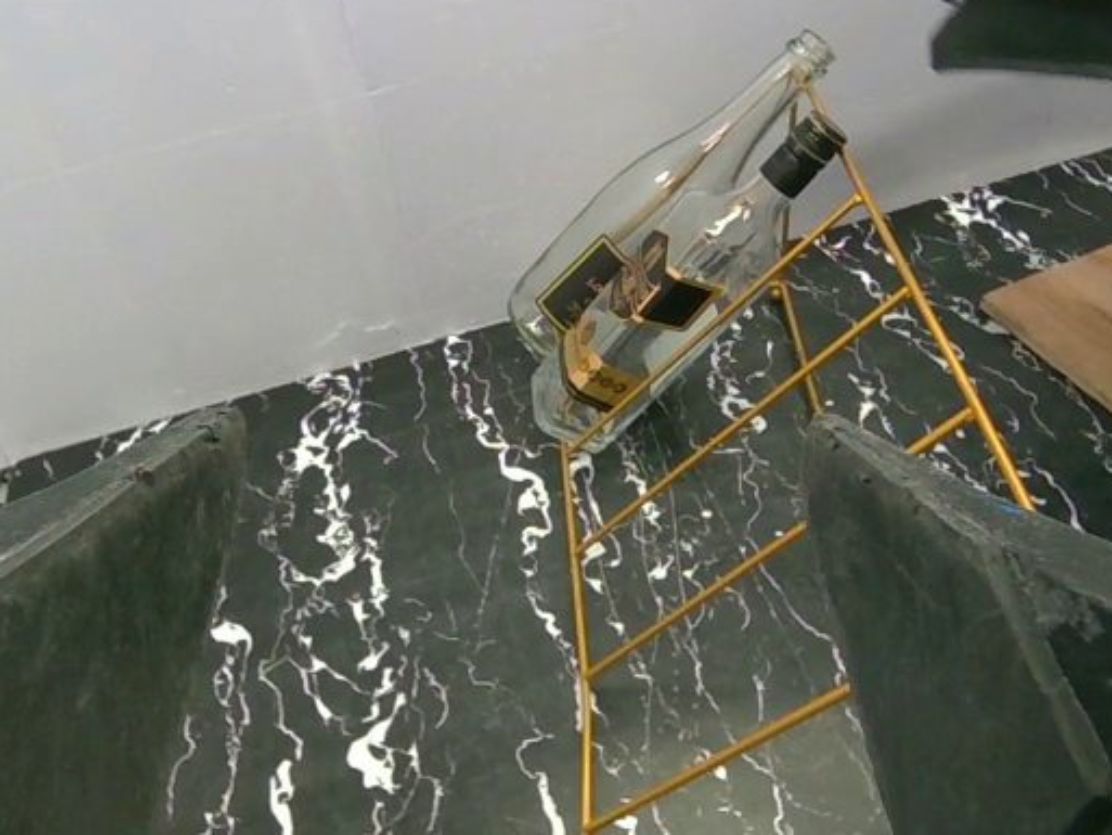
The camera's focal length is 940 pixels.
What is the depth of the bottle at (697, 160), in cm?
66.7
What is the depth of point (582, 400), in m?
0.64
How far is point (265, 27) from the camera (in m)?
0.63
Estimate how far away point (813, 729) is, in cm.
51.0
